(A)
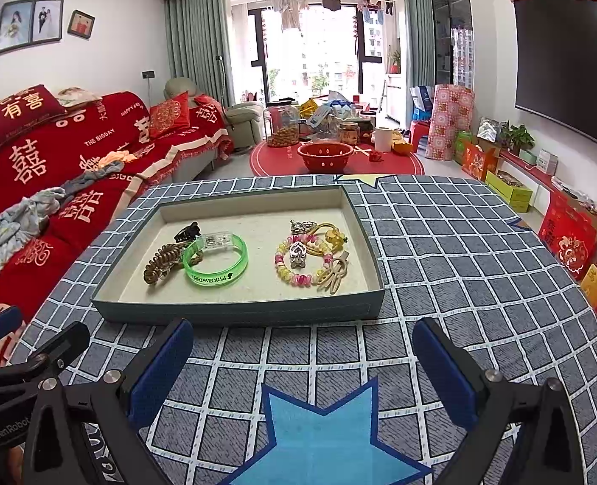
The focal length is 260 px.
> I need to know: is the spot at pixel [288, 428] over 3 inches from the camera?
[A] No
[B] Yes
B
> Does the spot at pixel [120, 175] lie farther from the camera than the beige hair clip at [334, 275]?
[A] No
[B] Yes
B
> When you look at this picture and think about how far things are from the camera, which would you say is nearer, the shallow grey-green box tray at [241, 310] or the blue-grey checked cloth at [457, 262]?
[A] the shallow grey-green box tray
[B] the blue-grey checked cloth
A
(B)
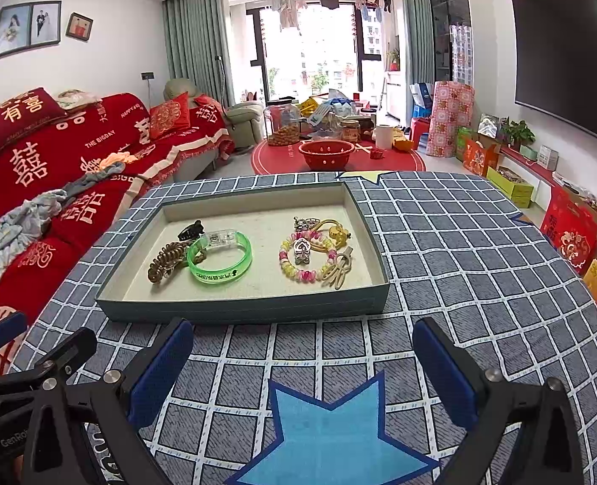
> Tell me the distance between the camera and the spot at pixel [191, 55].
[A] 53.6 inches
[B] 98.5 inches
B
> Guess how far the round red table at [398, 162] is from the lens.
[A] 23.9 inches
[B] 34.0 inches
B
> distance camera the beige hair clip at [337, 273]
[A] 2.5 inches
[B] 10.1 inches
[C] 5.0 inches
B
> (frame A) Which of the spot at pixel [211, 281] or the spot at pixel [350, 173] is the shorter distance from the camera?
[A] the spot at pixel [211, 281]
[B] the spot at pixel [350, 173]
A
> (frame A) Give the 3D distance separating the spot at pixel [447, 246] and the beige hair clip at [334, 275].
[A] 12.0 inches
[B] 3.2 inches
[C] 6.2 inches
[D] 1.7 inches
C
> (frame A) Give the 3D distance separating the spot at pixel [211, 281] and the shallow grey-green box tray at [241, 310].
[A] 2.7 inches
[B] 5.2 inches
A
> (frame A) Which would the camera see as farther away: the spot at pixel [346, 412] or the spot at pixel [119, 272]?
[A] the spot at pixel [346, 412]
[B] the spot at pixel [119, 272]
B
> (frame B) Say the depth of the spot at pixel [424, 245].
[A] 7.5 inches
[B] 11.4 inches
B
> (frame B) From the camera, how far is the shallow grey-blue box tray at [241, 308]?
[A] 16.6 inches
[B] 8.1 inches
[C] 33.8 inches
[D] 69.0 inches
B
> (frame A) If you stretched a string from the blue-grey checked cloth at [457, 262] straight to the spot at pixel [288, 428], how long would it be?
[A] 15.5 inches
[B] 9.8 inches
B
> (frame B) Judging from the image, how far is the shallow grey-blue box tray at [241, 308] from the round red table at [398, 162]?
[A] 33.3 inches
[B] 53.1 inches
A
